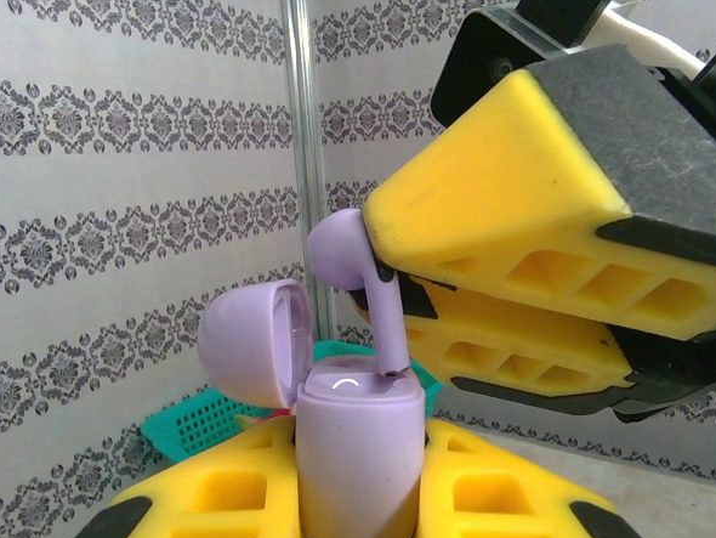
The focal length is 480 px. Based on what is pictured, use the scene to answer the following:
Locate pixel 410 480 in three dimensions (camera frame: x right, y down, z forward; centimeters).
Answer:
(0.8, 3.2, 7.2)

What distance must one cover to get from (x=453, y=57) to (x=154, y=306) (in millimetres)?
554

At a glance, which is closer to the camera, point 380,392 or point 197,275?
point 380,392

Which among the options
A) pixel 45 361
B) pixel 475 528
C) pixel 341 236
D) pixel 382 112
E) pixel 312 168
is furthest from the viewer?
pixel 312 168

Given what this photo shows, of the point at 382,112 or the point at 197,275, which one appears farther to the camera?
the point at 382,112

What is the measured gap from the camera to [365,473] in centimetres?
6.6

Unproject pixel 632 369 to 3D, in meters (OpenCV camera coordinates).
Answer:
(0.058, 0.021, 0.100)

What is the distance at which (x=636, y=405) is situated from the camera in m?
0.113

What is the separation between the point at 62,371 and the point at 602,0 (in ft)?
1.907

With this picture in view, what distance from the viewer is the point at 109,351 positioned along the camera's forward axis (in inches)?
22.24

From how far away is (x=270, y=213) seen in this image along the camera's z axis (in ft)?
2.609

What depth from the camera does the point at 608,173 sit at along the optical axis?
0.234 feet

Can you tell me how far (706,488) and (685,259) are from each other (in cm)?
66.1

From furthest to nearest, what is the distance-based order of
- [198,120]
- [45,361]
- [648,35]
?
[198,120] > [45,361] > [648,35]

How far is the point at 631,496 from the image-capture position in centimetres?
55.6

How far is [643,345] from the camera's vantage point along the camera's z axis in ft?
0.342

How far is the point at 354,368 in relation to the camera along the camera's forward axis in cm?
8.6

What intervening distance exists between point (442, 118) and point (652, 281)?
0.116 metres

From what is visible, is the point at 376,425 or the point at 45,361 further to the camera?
the point at 45,361

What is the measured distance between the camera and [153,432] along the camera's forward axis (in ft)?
1.865

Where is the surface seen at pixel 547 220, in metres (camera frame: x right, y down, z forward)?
(0.028, -0.007, 0.071)

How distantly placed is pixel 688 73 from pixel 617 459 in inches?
28.08

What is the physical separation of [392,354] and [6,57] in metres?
0.559
